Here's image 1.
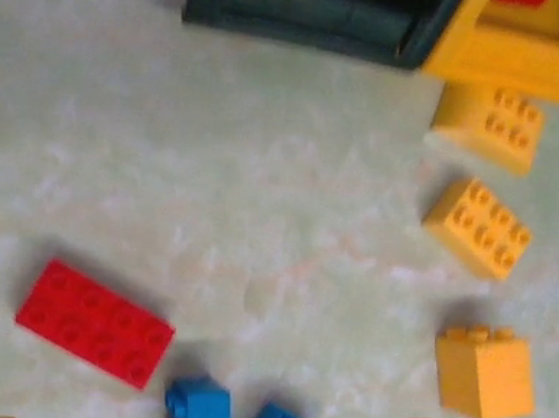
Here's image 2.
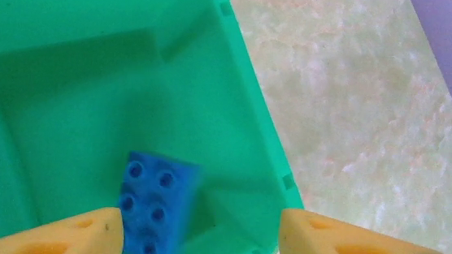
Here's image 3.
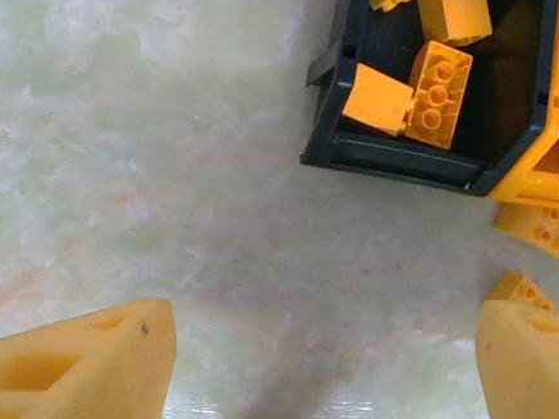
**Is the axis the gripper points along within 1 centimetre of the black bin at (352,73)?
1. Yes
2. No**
2

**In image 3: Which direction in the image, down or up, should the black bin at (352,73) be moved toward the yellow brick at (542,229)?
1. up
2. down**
2

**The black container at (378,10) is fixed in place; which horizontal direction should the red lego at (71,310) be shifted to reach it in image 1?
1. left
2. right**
2

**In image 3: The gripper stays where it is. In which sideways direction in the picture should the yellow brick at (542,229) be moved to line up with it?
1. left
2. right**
1

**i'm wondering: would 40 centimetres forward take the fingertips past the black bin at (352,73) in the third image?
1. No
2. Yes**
2

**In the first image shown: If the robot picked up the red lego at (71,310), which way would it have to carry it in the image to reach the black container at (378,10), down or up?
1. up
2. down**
1

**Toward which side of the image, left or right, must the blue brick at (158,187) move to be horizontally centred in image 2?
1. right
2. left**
1

